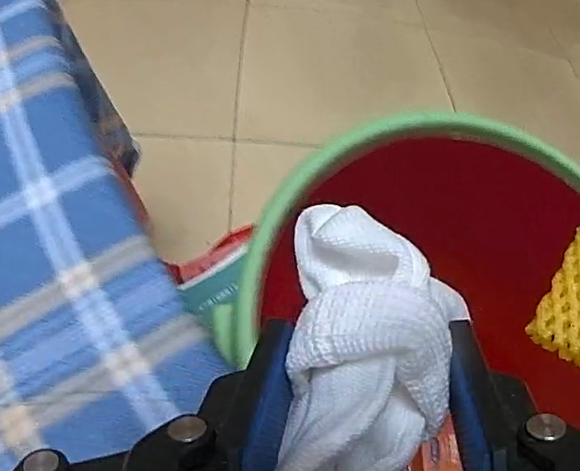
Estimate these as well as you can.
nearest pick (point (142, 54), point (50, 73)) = point (50, 73)
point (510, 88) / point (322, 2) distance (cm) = 56.6
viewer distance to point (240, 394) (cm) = 9.0
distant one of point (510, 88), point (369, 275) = point (510, 88)
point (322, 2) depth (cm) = 128.8
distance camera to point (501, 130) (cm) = 27.2
